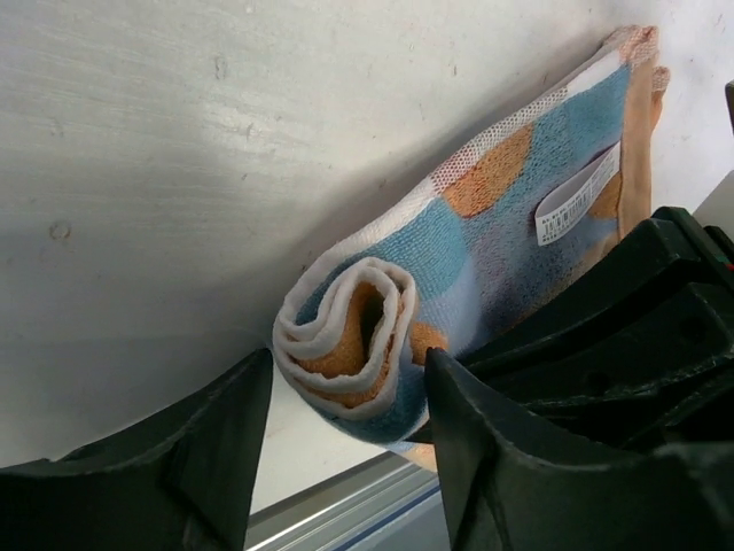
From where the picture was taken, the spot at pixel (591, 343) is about 6.2 inches away.
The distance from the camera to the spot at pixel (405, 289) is 5.2 inches.
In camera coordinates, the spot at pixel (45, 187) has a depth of 3.3 inches.
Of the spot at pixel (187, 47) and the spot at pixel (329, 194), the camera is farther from the spot at pixel (329, 194).
